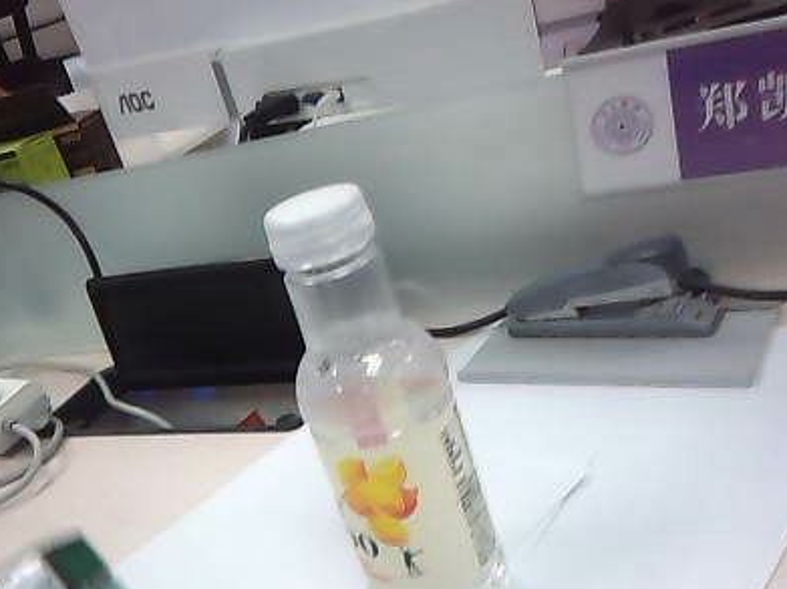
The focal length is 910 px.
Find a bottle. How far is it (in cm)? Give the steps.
Position in the image: (377, 399)
Opposite edges: (314, 435), (451, 390)
Apparent span = √((451 − 314)² + (435 − 390)²) = 144 px
True span ≈ 5.9 cm
Distance from the camera = focal length × true span / apparent span = 910 × 5.9 / 144 = 37.3 cm
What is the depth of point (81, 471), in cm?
67.0
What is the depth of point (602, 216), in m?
0.602
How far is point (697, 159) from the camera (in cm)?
55.5
